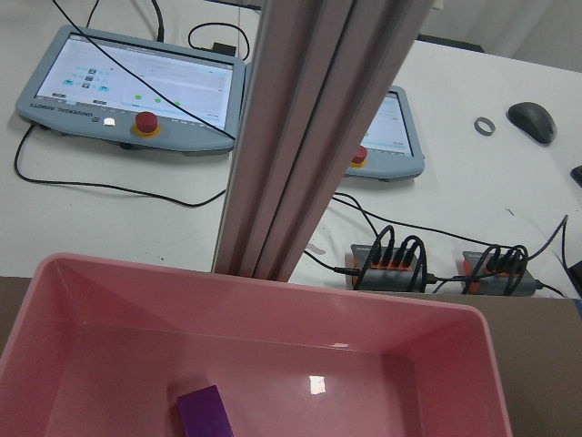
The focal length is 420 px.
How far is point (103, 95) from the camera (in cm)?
61.7
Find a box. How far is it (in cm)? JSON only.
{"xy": [114, 339], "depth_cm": 35.0}
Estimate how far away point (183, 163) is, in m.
0.62
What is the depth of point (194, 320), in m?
0.35
